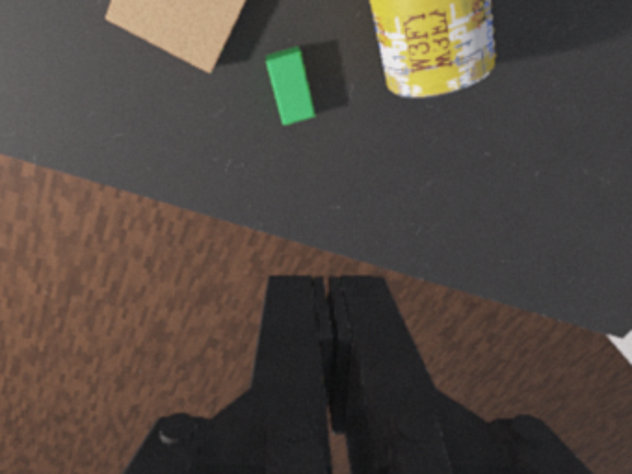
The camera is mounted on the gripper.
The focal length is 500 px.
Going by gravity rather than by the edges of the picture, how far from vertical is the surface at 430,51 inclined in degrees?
Around 67°
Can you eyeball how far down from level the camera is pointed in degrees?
Around 54°
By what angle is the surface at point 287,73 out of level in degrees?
Around 0°
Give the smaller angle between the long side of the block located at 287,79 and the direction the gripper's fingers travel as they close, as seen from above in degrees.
Around 75°
